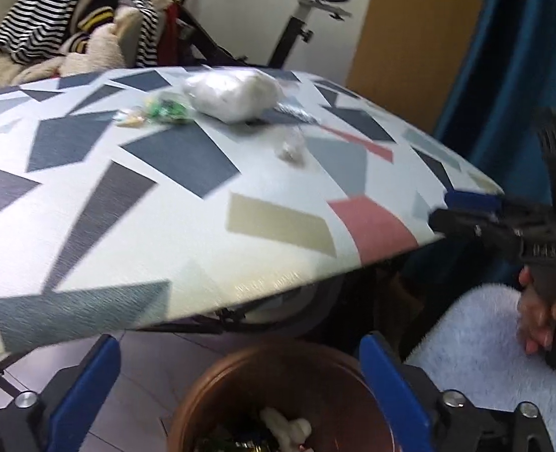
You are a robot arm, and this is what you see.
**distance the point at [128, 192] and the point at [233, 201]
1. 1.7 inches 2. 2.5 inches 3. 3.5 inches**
3

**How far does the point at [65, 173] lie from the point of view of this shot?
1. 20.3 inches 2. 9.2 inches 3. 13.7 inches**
2

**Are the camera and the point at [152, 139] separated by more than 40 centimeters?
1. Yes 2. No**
2

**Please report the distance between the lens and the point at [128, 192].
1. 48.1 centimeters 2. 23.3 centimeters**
2

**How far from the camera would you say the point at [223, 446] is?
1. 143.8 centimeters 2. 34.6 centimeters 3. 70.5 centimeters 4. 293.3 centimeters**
2

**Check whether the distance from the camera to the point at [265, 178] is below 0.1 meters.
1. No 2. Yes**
1

